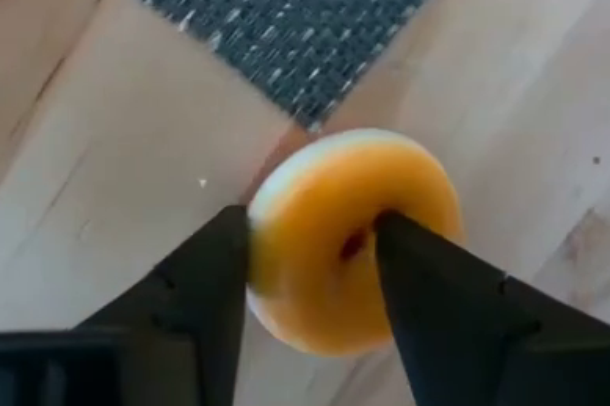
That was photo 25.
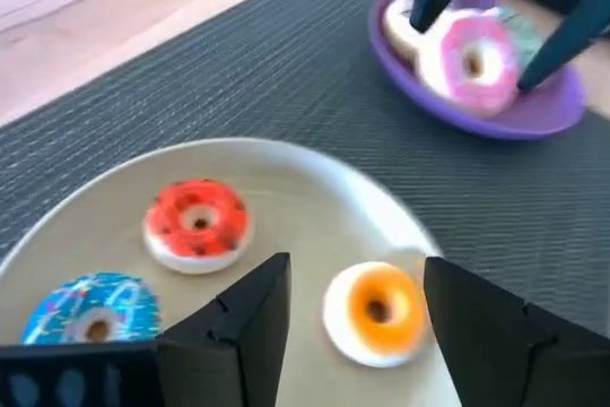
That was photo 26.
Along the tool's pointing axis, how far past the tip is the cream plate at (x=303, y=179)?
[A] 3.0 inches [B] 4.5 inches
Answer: B
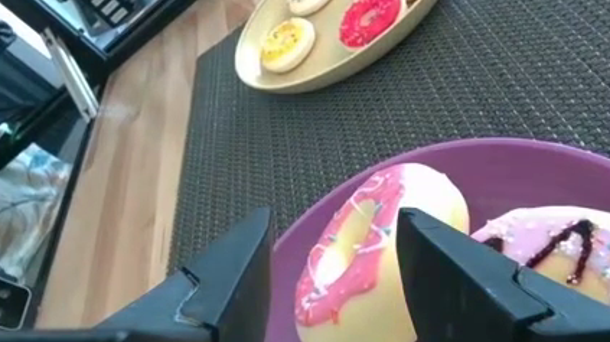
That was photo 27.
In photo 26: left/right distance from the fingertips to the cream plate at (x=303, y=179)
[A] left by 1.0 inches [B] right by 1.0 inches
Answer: A
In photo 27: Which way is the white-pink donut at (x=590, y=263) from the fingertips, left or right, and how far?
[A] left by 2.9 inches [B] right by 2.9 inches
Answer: B
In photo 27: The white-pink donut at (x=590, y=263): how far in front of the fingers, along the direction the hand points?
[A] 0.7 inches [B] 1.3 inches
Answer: A
